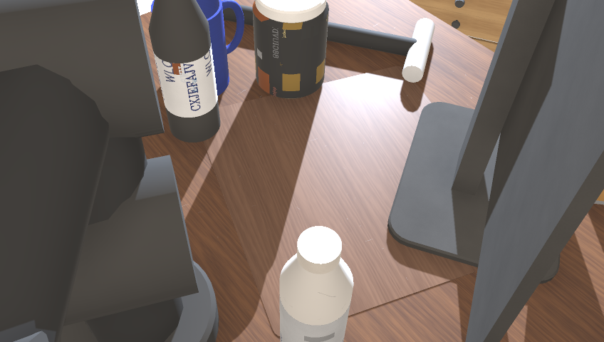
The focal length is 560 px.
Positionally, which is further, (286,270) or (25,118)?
(286,270)

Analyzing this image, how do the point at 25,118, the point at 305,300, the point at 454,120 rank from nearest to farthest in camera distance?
1. the point at 25,118
2. the point at 305,300
3. the point at 454,120

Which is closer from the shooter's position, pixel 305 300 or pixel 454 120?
pixel 305 300

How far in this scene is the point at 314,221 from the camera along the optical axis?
0.583 metres

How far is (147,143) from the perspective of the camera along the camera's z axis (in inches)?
25.64

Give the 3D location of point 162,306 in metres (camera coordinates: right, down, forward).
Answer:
(-0.106, 0.103, 0.428)

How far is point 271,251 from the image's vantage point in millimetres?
558

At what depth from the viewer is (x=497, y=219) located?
1.348 feet

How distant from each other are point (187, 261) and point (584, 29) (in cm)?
26.8

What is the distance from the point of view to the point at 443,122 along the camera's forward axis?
670 mm

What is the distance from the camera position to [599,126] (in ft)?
0.729

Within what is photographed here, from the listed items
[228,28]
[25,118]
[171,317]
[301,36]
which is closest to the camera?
[25,118]

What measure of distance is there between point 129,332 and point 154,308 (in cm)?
2.8

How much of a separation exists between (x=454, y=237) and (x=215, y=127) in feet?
0.967

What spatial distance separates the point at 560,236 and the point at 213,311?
313mm

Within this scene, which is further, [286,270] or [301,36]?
[301,36]

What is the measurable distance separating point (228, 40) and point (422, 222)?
38.7cm

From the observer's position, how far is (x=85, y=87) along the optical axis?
0.310 m

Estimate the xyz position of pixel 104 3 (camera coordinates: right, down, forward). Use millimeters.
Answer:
(-110, -93, 312)

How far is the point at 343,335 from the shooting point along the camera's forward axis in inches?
17.87

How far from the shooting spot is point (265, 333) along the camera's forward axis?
50.3 centimetres

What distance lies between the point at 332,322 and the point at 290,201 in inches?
8.22

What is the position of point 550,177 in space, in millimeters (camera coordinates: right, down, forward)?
(124, 3, 280)
